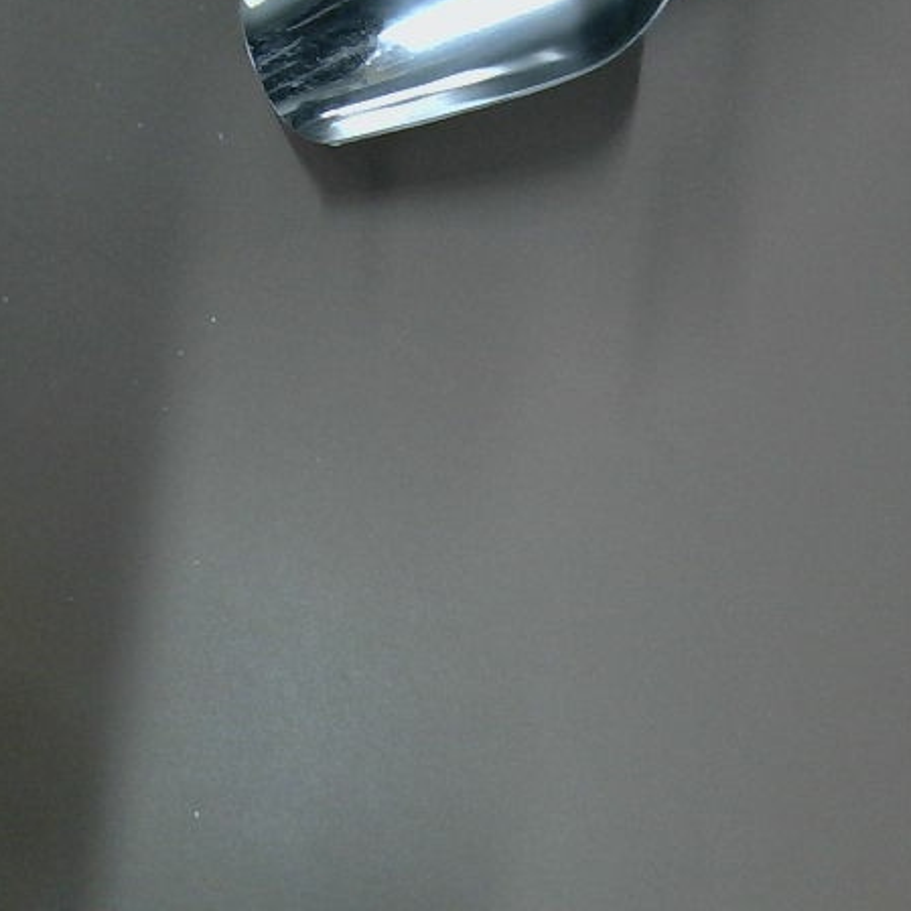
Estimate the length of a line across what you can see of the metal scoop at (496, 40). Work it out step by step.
Actual size ≈ 12.7 cm
Opposite edges: (246, 40), (634, 40)
Size in pixels = 634 − 246 = 388 px
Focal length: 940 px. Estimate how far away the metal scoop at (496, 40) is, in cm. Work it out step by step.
Distance = focal length × actual size / size in pixels = 940 × 12.7 / 388 = 30.8 cm
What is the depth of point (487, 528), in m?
0.345
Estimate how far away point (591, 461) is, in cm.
34.6
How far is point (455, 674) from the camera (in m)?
0.349
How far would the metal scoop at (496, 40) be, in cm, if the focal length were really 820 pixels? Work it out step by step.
Distance = focal length × actual size / size in pixels = 820 × 12.7 / 388 = 26.8 cm
